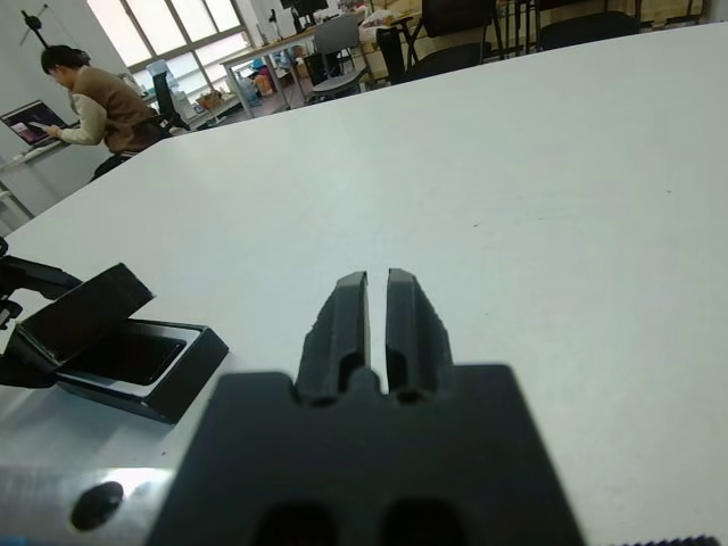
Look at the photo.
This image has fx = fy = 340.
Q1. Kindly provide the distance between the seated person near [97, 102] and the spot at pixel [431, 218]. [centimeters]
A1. around 276.0 cm

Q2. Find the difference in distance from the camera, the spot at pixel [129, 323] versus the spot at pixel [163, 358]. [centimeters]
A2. around 3.5 cm

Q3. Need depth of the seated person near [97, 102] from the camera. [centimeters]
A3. around 204.9 cm

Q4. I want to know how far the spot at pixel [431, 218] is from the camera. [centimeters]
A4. around 25.0 cm

